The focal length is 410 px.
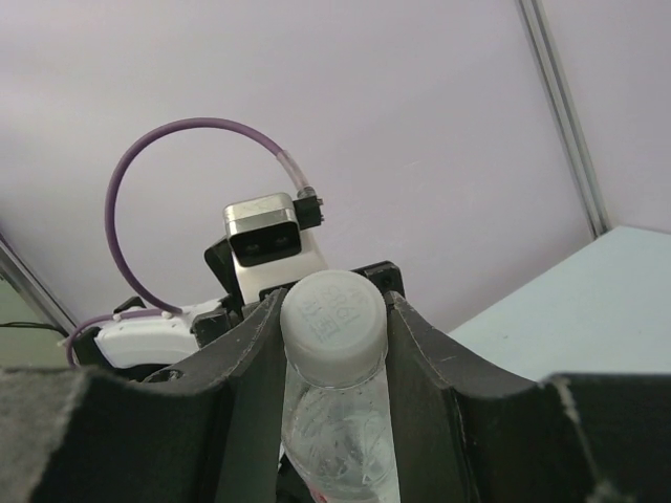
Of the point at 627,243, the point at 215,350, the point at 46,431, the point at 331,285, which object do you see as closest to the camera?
the point at 46,431

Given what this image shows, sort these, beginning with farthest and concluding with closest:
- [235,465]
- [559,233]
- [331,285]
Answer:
[559,233] > [331,285] > [235,465]

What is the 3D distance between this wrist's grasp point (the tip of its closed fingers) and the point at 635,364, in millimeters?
604

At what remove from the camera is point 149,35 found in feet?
2.134

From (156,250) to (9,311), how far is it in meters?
0.258

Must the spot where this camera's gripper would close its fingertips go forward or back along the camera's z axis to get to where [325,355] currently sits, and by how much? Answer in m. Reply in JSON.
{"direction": "back", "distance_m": 0.032}

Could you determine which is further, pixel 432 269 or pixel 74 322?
pixel 432 269

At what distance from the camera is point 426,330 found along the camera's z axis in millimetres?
103

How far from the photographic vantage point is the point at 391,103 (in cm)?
77.0

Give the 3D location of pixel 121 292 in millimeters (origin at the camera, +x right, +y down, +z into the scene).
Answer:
(-393, 70, 731)

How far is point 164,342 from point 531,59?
2.754 feet

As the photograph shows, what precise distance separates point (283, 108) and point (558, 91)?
556mm

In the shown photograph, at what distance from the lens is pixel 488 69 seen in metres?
0.798

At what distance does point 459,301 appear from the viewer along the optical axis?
905 mm

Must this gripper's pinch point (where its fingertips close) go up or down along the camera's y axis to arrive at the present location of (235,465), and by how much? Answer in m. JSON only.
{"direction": "down", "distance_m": 0.020}

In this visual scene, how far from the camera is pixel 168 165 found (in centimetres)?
70.5

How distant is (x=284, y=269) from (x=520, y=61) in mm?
776

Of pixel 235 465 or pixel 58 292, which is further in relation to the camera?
pixel 58 292

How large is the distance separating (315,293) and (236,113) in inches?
26.04

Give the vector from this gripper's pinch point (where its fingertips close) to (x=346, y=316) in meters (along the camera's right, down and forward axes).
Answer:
(0.003, 0.002, -0.028)

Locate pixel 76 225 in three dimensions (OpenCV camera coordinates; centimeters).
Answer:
(-44.9, -4.8, 69.1)

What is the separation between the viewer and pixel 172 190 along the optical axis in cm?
71.5

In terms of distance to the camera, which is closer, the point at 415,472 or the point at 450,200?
the point at 415,472

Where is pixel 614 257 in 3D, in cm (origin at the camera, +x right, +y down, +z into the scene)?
(54.0, 0.6, 79.8)

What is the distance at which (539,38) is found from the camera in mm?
789

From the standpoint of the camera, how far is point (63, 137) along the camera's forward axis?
2.152 ft

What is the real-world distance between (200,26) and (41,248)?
45.8 cm
